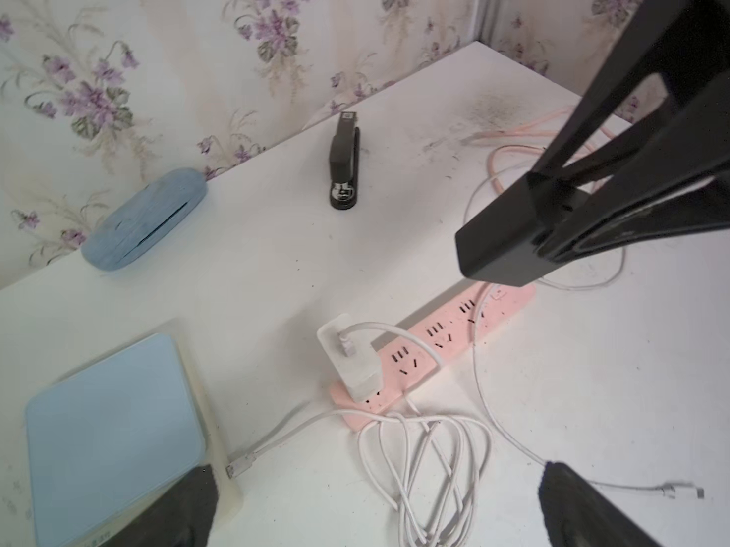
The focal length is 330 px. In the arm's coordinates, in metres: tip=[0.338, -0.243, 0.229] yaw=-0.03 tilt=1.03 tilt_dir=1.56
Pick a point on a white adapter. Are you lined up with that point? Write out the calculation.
White adapter: pixel (357, 366)
Going straight down, the gripper lands at: (387, 504)
Gap right in the picture ≈ -0.020 m
Gap up in the picture ≈ 0.081 m
Picture right, in the arm's axes = (cos(yaw), sin(yaw)) = (cos(-0.03), sin(-0.03)) = (1.000, -0.030)
Picture up, in the arm's axes = (-sin(yaw), cos(yaw)) = (0.030, 1.000)
Move = gap right × picture right + gap up × picture up = -0.020 × (1.000, -0.030) + 0.081 × (0.030, 1.000) = (-0.018, 0.082) m
New position = tip + move = (0.338, -0.243) + (-0.018, 0.082) = (0.320, -0.161) m
Length of the move = √((-0.018)² + 0.082²) = 0.084 m
Lined up (within 0.02 m)? 0.084 ≥ 0.02, so no
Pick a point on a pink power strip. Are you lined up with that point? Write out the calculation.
Pink power strip: pixel (446, 329)
Going straight down, the gripper lands at: (387, 504)
Gap right in the picture ≈ 0.060 m
Gap up in the picture ≈ 0.137 m
Picture right, in the arm's axes = (cos(yaw), sin(yaw)) = (cos(-0.03), sin(-0.03)) = (1.000, -0.030)
Picture up, in the arm's axes = (-sin(yaw), cos(yaw)) = (0.030, 1.000)
Move = gap right × picture right + gap up × picture up = 0.060 × (1.000, -0.030) + 0.137 × (0.030, 1.000) = (0.064, 0.135) m
New position = tip + move = (0.338, -0.243) + (0.064, 0.135) = (0.402, -0.108) m
Length of the move = √(0.064² + 0.135²) = 0.149 m
Lined up (within 0.02 m)? 0.149 ≥ 0.02, so no
